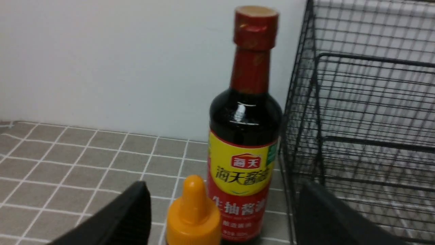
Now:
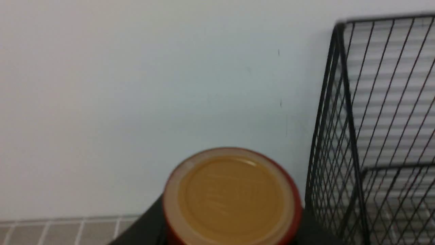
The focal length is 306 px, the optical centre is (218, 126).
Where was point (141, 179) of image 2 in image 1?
[154, 95]
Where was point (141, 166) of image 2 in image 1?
[158, 81]
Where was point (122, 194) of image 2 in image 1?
[134, 109]
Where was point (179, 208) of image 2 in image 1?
on the gripper
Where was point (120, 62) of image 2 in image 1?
out of view
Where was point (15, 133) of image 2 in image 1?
[70, 31]
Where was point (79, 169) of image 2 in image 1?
[108, 76]
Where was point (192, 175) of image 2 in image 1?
moved
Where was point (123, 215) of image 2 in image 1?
[128, 135]
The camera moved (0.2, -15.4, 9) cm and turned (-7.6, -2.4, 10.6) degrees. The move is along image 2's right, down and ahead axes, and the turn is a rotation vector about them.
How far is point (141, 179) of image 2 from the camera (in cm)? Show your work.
In image 1: (154, 95)
Lens distortion: small
Corrected for the turn = (154, 95) rotated by (7.6, 2.4, -10.6) degrees = (158, 65)
Disparity in y = 65 - 179 = -114 px
Pixels from centre = 65 - 126 = -61 px
Depth = (focal length * move down - pixels from centre * move ahead) / disparity = (306 * (-15.4) - (-61) * 9) / (-114) = (-4712.4 - (-549)) / (-114) = -4163.4 / (-114) = 36.5 cm
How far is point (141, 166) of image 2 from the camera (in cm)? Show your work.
In image 1: (158, 81)
Lens distortion: small
Corrected for the turn = (158, 81) rotated by (7.6, 2.4, -10.6) degrees = (159, 50)
Disparity in y = 50 - 166 = -116 px
Pixels from centre = 50 - 126 = -76 px
Depth = (focal length * move down - pixels from centre * move ahead) / disparity = (306 * (-15.4) - (-76) * 9) / (-116) = (-4712.4 - (-684)) / (-116) = -4028.4 / (-116) = 34.7 cm
